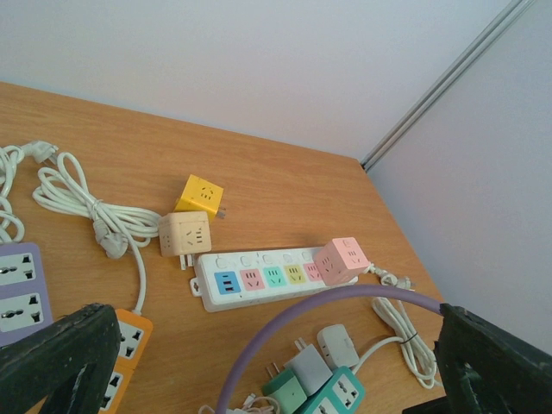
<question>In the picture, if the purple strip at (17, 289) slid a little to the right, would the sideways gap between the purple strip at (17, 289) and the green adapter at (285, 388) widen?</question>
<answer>No</answer>
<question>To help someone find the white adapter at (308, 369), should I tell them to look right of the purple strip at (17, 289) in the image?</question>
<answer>Yes</answer>
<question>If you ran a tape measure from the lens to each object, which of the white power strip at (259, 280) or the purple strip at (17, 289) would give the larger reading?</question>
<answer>The white power strip</answer>
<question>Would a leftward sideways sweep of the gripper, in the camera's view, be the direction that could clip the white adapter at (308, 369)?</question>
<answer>No</answer>
